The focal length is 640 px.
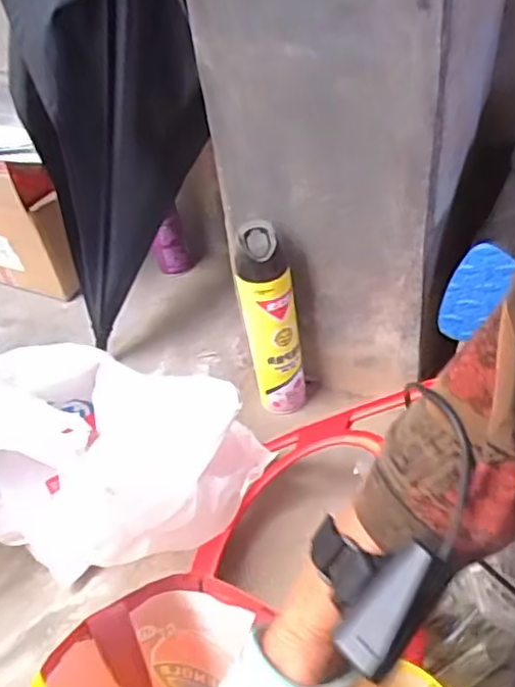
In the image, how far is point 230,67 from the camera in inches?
25.98

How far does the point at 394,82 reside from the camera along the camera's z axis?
595mm

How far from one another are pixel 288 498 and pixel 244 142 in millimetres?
431

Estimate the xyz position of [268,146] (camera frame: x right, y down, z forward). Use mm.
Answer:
(13, -215, 712)

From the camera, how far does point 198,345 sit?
3.472 feet

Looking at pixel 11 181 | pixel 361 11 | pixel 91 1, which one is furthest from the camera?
pixel 11 181

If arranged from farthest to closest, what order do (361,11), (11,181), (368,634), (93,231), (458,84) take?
(11,181) → (93,231) → (458,84) → (361,11) → (368,634)

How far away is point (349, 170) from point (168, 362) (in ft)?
1.544

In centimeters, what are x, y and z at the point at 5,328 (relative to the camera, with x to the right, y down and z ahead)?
(-44.8, -2.5, 117.6)

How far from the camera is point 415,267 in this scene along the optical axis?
0.724m

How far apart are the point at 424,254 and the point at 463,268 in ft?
0.151

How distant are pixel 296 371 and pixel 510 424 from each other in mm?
552

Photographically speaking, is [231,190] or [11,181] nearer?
[231,190]

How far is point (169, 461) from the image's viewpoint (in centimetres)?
68.6

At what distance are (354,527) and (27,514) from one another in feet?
1.678

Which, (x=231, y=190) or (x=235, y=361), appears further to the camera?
(x=235, y=361)

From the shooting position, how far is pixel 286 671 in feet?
1.123

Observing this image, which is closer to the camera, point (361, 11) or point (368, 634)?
point (368, 634)

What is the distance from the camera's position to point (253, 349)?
83.0 cm

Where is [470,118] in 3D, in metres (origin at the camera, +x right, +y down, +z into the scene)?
(0.247, -0.259, 0.737)

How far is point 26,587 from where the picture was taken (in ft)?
2.523

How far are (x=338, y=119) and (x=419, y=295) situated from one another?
0.224 m

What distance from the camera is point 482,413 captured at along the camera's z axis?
0.337 metres
